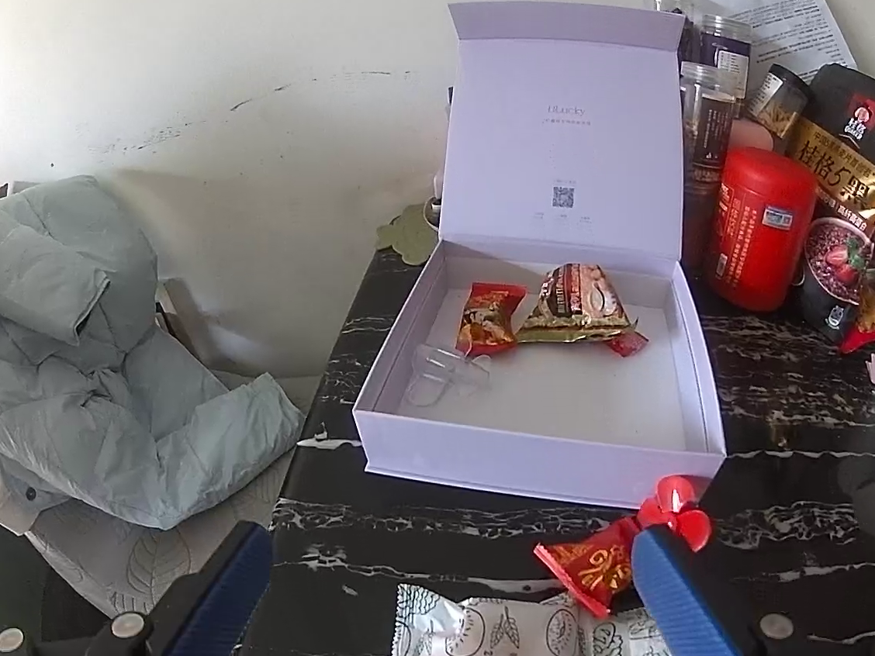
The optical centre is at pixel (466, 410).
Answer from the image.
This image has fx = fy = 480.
- Roughly where is the red canister relative to the camera, in meters? Use x right, y down, z forward for the axes and give x, y, z.
= [0.285, -0.152, 0.357]
